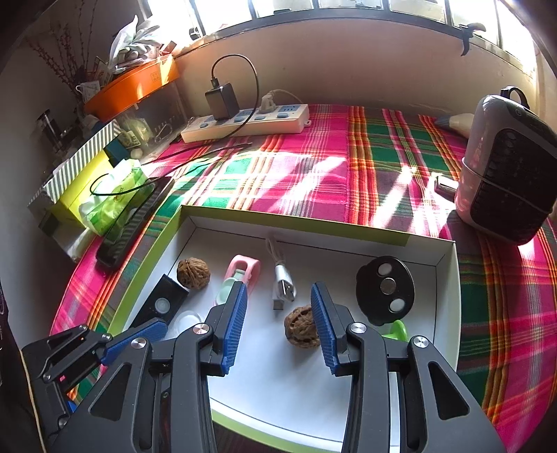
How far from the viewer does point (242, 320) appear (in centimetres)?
10.5

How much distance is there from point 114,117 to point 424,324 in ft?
2.00

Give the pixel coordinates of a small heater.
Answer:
(508, 167)

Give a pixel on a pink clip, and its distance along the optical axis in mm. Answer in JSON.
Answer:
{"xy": [240, 273], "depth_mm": 156}

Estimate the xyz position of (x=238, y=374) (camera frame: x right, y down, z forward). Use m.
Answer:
(-0.027, 0.099, 0.127)

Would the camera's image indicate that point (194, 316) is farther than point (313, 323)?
Yes

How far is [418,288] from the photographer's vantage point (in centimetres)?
13.3

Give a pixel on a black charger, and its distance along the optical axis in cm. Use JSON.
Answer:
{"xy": [244, 121], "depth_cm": 32.8}

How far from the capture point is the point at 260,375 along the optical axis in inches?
4.87

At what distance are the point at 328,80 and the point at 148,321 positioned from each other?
490mm

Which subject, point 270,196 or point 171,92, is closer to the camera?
point 270,196

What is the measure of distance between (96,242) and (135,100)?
0.30 meters

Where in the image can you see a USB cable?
(282, 282)

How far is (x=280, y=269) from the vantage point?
6.00 inches

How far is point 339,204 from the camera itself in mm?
202

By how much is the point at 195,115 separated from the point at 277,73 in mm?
268

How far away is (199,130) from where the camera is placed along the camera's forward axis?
36.2cm

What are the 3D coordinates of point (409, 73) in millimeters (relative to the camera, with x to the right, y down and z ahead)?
(262, -318, 271)

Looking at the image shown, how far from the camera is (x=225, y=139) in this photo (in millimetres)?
350

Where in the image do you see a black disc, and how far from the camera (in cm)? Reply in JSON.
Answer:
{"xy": [385, 290], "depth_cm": 11.8}

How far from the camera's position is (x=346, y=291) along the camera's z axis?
0.487 feet

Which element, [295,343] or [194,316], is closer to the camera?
[295,343]
